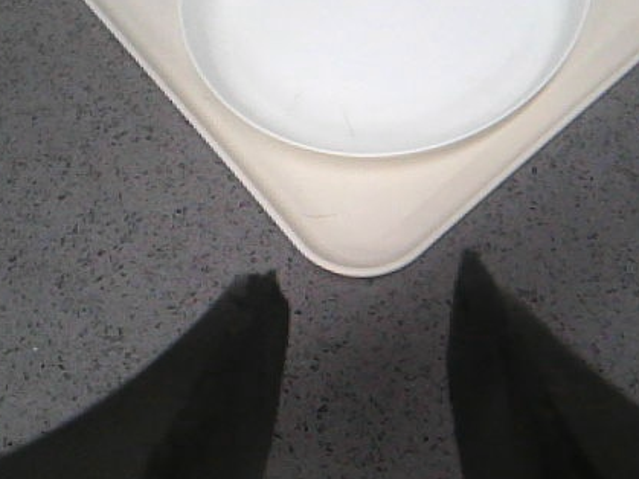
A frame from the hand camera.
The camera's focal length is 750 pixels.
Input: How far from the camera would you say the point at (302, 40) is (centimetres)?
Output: About 33.9 centimetres
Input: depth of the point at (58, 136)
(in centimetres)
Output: About 35.0 centimetres
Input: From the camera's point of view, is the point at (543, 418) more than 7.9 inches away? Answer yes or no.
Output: No
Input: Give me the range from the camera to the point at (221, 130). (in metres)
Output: About 0.331 metres
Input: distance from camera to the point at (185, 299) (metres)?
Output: About 0.312 metres
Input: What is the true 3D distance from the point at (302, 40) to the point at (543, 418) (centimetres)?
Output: About 28.1 centimetres
